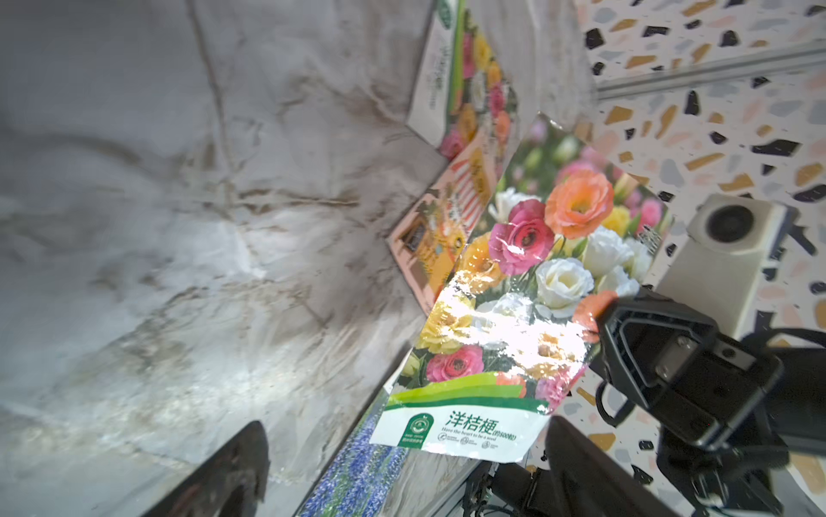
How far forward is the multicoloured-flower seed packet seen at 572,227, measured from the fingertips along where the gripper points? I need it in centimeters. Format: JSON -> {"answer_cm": 7.5}
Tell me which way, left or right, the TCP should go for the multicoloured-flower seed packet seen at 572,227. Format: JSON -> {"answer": "right"}
